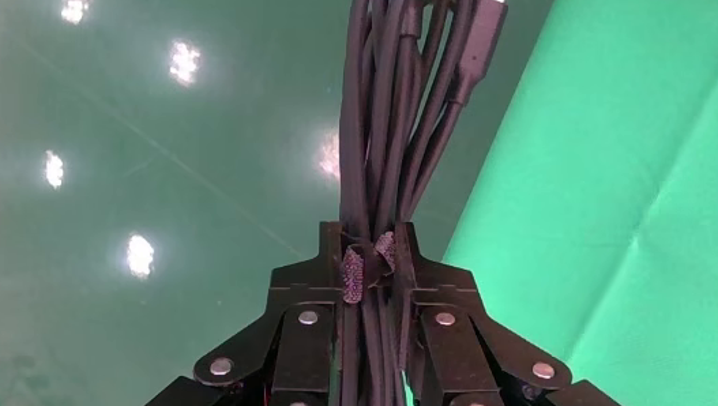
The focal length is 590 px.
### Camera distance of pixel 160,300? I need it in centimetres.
around 71.0 centimetres

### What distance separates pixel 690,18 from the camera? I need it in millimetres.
around 364 millimetres

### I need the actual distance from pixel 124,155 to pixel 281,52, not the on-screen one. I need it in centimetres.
around 28.8 centimetres

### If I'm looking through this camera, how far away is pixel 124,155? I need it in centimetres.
around 72.1 centimetres

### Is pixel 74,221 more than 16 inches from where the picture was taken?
yep

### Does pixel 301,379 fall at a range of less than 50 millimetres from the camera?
nope

